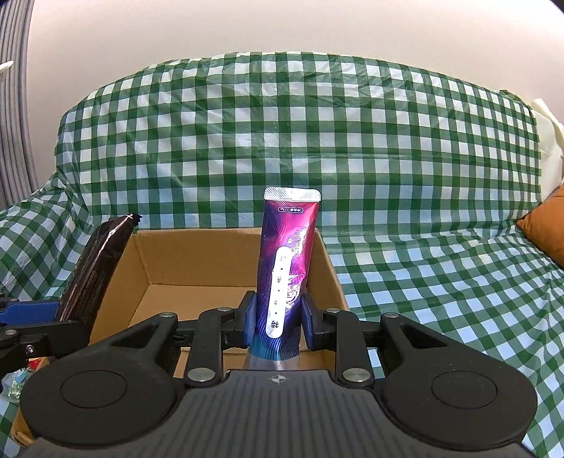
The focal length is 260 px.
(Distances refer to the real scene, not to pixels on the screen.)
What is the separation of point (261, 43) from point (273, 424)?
0.78 meters

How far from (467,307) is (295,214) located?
1.386 ft

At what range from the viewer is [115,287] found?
0.30 meters

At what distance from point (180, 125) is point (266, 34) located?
36.0 cm

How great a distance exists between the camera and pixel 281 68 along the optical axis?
1.616 feet

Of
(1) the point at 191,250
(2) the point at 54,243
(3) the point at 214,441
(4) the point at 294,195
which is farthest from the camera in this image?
(2) the point at 54,243

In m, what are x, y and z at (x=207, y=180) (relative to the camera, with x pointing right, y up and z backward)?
(-0.157, 0.121, -0.546)

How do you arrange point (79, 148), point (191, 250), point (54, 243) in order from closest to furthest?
point (191, 250)
point (54, 243)
point (79, 148)

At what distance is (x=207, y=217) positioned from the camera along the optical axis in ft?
1.85

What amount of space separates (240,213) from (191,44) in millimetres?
521

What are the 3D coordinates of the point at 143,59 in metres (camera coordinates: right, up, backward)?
(-0.408, 0.529, -0.572)

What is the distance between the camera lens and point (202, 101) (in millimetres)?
502

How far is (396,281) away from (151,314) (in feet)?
1.39

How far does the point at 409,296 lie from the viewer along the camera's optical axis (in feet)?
1.37

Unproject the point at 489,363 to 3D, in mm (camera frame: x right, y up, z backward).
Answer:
(56, -34, -48)

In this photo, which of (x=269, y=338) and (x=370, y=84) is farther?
(x=370, y=84)

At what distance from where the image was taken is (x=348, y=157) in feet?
1.77

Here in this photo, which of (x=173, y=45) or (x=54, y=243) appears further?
(x=173, y=45)

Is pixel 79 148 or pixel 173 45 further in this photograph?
pixel 173 45

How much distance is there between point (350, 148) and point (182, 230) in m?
0.39

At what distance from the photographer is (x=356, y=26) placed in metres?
0.54

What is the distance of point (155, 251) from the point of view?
1.231ft

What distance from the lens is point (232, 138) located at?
52.5cm
